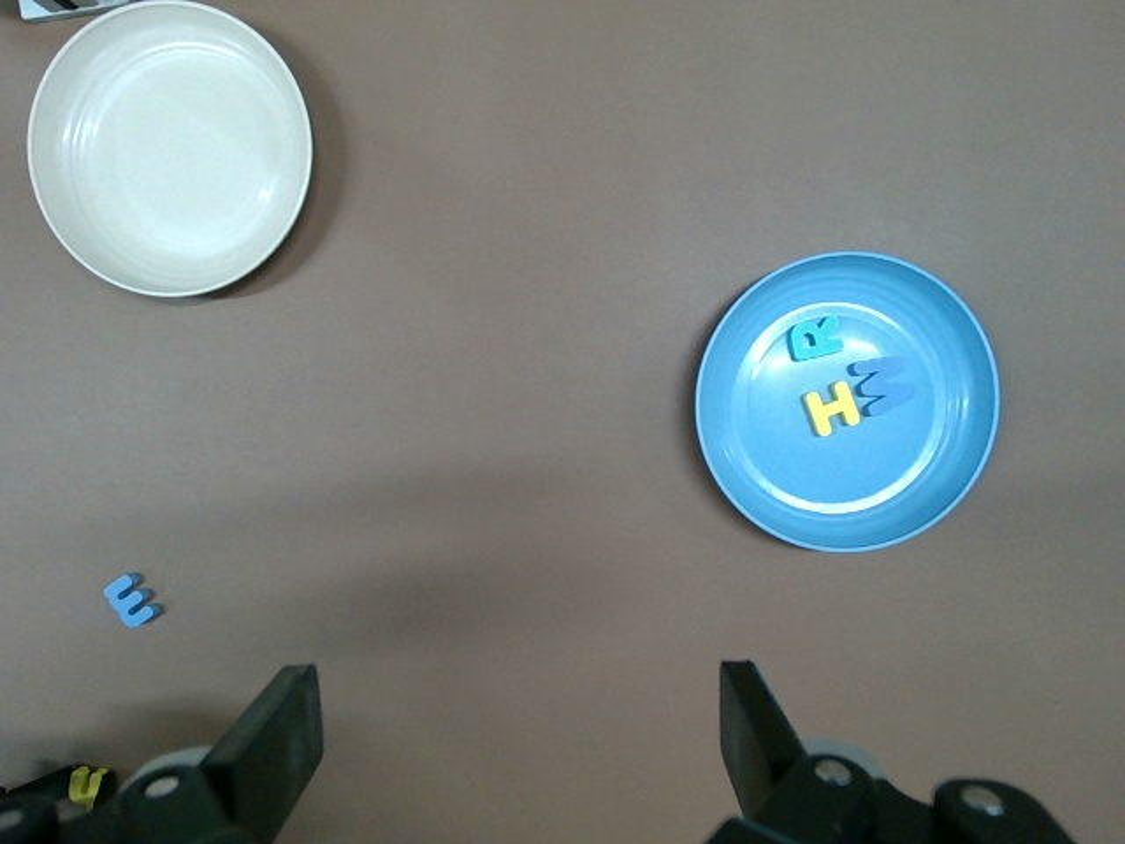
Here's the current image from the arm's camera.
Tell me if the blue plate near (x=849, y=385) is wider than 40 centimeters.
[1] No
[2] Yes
[1]
